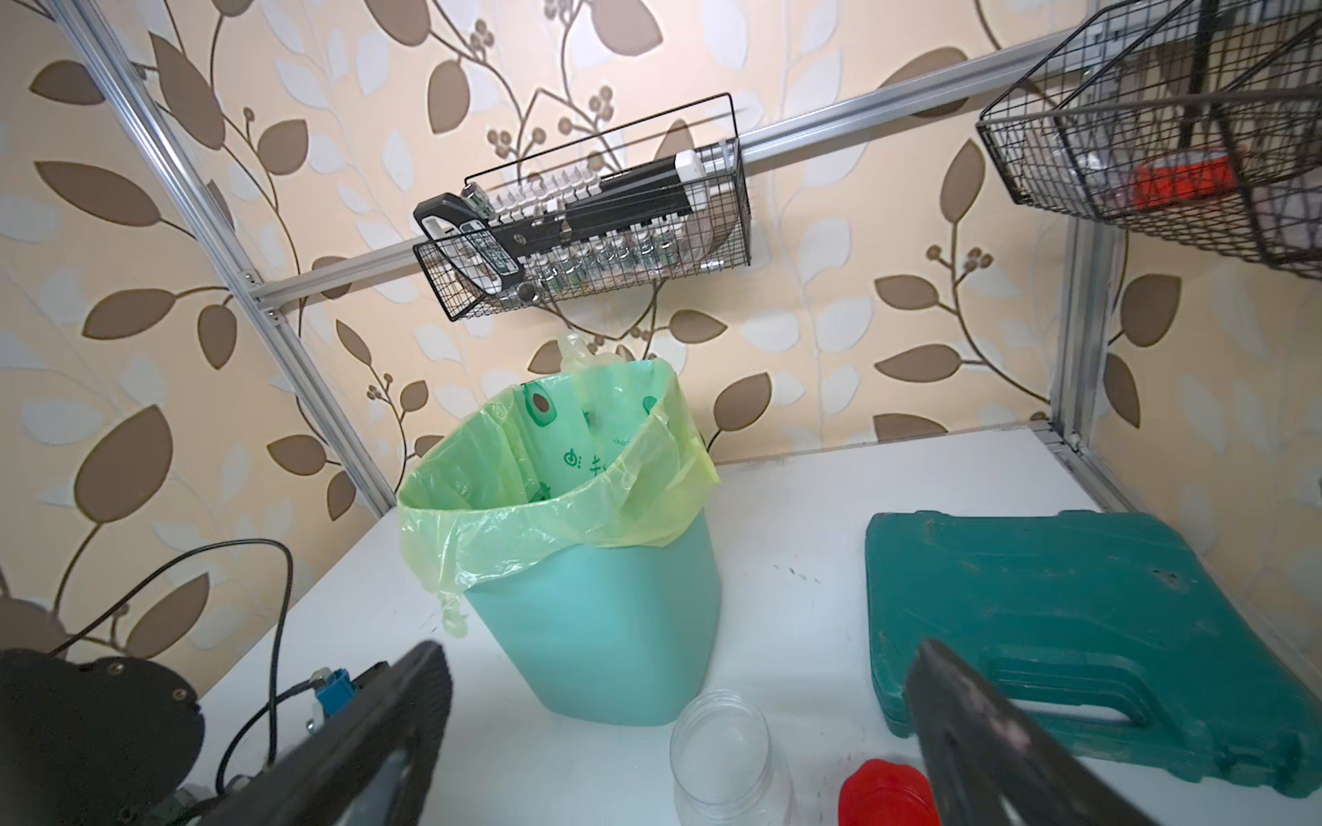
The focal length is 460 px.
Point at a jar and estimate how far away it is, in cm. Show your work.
Position in the image: (727, 761)
Edges: (671, 767), (781, 754)
Size in the image = √((781 - 671)² + (767 - 754)²) = 111 px
Real size ≈ 6.7 cm
Depth = focal length · real size / size in the image = 460 · 6.7 / 111 = 27.8 cm
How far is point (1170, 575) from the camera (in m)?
0.359
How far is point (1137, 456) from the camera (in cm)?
47.3
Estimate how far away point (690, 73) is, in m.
0.551
